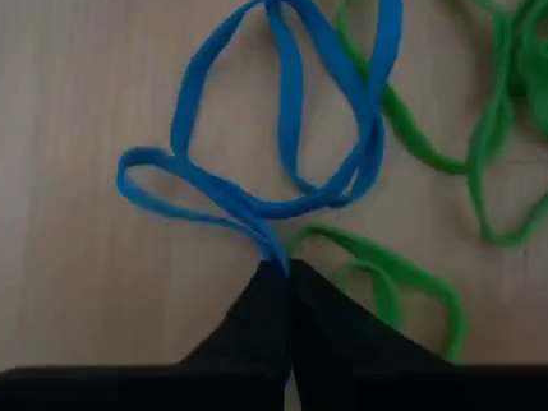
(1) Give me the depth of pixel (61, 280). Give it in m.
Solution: Around 0.114 meters.
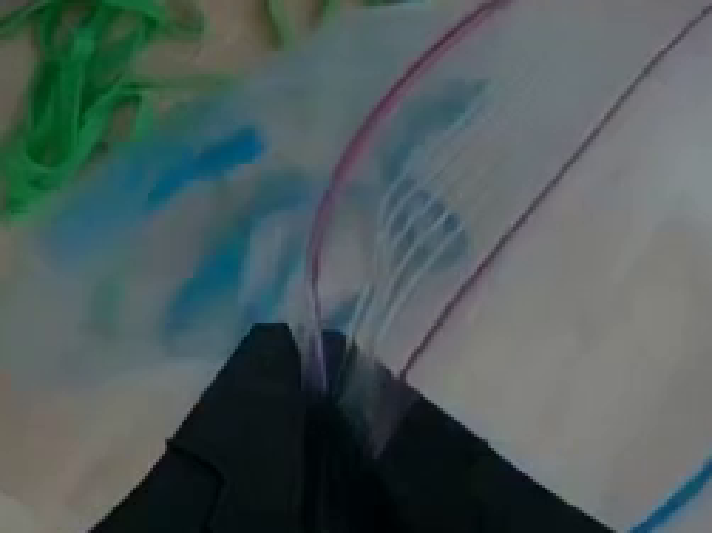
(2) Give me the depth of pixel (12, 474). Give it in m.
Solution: Around 0.258 meters.
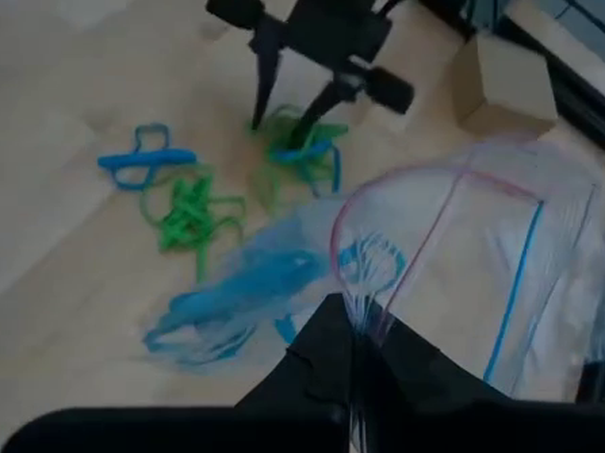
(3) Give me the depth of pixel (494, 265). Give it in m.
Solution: Around 0.469 meters.
